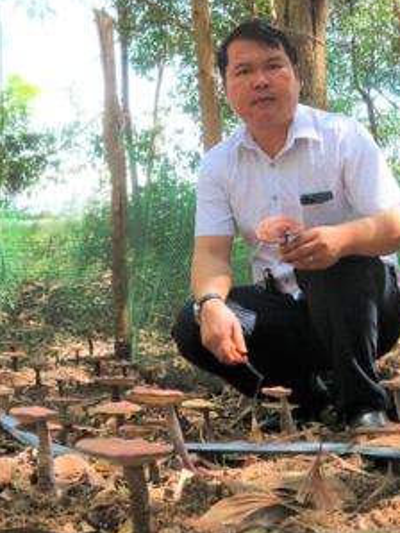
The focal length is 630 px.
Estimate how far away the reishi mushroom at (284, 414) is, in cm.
224.2
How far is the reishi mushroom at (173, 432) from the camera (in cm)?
168.6
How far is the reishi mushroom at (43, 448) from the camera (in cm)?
157.9
